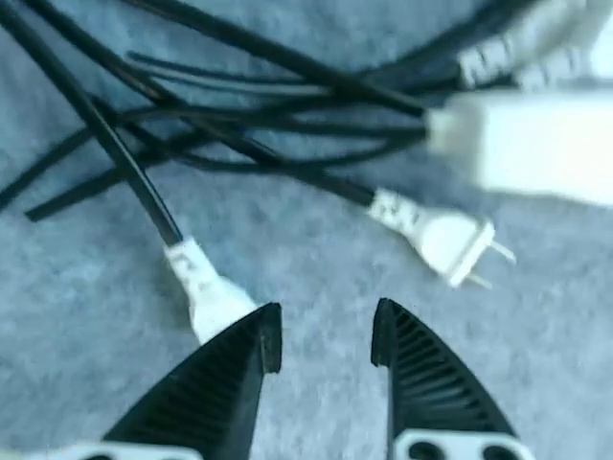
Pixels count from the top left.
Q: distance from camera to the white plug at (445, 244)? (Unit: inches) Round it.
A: ~5 inches
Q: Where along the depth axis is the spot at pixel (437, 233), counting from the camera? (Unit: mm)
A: ~136 millimeters
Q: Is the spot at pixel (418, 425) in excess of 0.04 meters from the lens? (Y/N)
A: Y
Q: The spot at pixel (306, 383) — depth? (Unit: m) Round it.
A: ~0.16 meters
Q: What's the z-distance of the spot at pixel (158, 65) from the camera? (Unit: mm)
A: ~120 millimeters
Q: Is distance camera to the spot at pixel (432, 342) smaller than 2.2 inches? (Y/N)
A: N
